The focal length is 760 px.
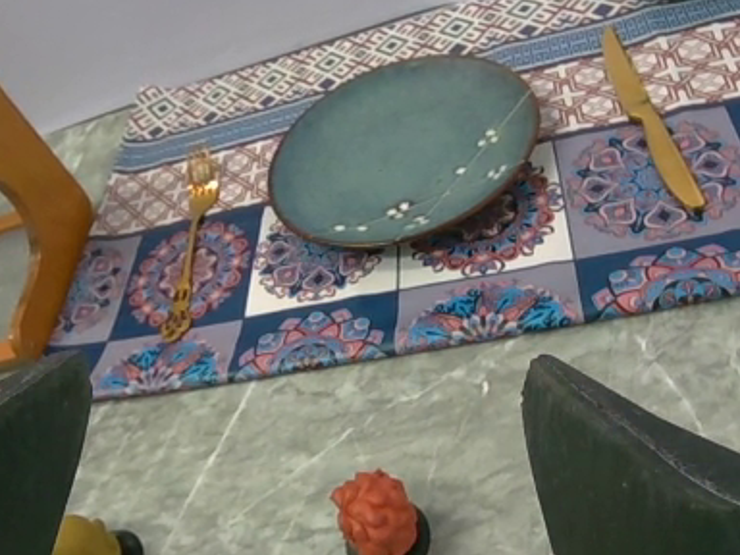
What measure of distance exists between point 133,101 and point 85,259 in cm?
25.8

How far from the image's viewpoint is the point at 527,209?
1.729ft

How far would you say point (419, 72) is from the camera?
64.3 centimetres

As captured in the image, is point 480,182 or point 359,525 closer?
point 359,525

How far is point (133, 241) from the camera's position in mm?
650

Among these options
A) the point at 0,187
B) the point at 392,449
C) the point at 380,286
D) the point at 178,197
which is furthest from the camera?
the point at 178,197

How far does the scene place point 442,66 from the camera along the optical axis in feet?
2.09

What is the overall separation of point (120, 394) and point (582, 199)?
348 mm

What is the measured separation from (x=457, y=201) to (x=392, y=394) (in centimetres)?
15.1

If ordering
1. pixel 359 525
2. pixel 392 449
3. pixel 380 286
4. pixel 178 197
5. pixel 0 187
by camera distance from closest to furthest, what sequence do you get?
pixel 359 525 < pixel 392 449 < pixel 380 286 < pixel 0 187 < pixel 178 197

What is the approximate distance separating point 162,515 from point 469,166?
0.32 metres

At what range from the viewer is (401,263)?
533 mm

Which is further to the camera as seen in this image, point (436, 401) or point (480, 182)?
point (480, 182)

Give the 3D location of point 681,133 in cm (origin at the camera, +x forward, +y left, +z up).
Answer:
(52.7, -21.1, 9.8)

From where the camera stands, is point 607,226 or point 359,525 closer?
point 359,525

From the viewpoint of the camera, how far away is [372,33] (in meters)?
0.74

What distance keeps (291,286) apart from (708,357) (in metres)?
0.28

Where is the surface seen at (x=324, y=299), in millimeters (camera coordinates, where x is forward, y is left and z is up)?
(534, 32, -16)

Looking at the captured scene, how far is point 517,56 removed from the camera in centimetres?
64.1

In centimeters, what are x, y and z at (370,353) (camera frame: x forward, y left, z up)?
(48.7, 0.0, -4.9)

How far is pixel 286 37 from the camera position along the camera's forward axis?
0.78 meters

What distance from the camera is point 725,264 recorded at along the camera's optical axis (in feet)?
1.46

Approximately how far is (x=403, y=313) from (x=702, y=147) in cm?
22.7
